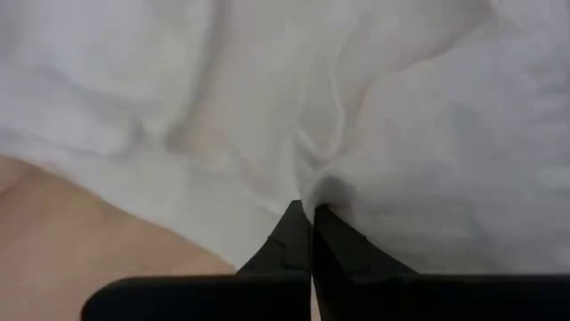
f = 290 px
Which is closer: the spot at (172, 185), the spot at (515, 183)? the spot at (515, 183)
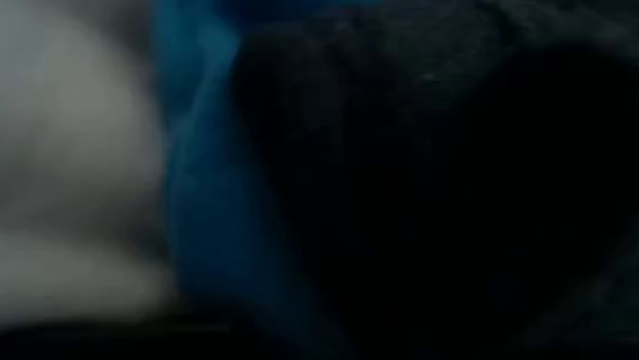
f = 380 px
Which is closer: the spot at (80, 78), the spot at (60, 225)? the spot at (60, 225)
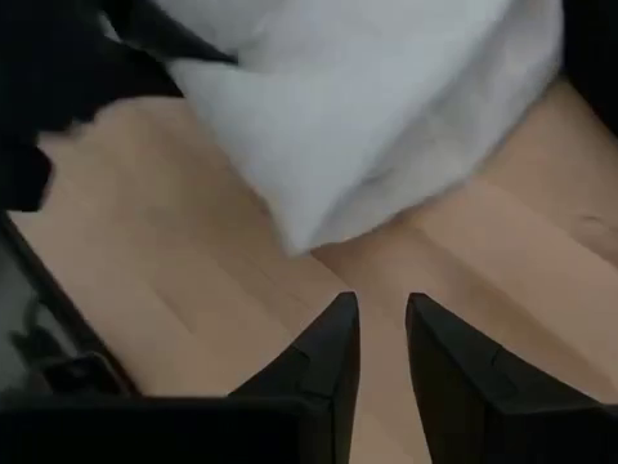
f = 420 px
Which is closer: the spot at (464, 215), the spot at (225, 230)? the spot at (464, 215)
